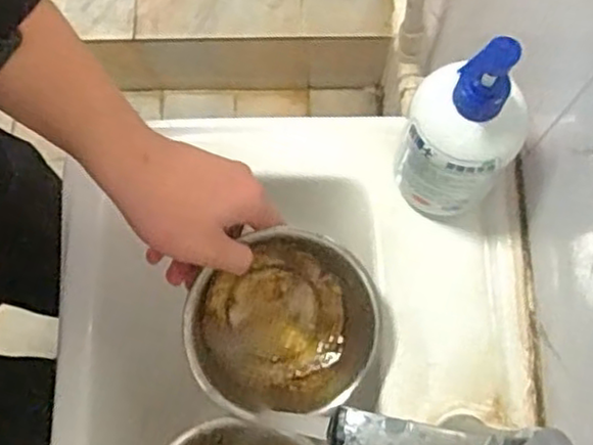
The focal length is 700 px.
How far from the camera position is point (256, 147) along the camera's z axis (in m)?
0.566

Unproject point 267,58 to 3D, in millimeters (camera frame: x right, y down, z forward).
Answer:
(-52, -293, 1265)

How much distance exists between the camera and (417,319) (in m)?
0.535

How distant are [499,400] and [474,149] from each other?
7.35 inches

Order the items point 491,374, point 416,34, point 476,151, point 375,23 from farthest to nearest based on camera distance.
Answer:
point 375,23, point 416,34, point 491,374, point 476,151

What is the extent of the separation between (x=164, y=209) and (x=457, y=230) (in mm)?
240

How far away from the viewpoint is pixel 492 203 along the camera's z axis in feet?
1.778

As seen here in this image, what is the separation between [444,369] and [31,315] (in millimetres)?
689

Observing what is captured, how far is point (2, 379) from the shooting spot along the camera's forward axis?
891 millimetres

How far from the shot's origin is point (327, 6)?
1269mm

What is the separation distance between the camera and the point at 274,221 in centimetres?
48.3

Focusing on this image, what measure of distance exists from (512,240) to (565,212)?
0.141 ft

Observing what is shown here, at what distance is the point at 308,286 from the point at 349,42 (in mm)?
790

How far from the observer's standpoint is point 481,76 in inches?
16.06

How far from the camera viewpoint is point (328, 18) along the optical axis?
49.59 inches

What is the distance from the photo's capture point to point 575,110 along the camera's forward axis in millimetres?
474

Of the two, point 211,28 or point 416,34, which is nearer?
point 416,34

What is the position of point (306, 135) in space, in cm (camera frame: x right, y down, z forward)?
(0.8, -7.0, 56.7)

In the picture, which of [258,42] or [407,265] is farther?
[258,42]

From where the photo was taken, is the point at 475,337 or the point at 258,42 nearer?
the point at 475,337

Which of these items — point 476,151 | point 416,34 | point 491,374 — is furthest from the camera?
point 416,34

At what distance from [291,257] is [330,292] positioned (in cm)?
4.1

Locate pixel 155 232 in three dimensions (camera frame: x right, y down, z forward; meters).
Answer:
(-0.084, 0.006, 0.421)
